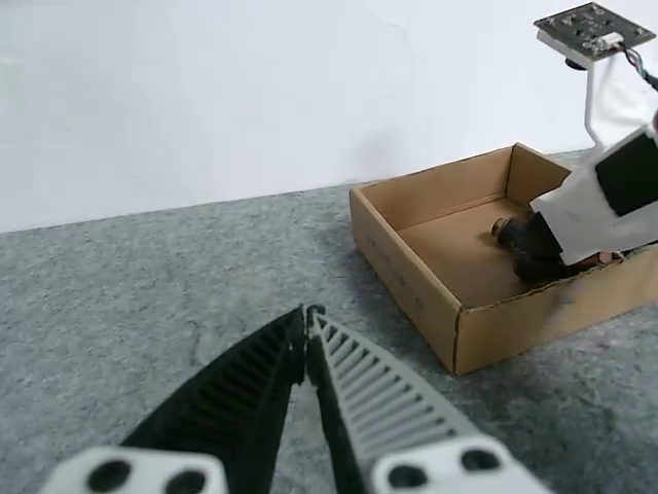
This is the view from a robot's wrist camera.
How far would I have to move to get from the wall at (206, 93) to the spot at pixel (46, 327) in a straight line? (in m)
0.233
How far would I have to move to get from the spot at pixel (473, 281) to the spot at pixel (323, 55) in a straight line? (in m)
0.235
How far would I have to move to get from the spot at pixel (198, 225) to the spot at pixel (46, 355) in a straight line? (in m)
0.167
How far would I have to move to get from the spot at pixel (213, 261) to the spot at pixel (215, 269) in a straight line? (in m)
0.012
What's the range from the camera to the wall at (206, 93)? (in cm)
41.8
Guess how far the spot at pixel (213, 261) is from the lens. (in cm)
38.3
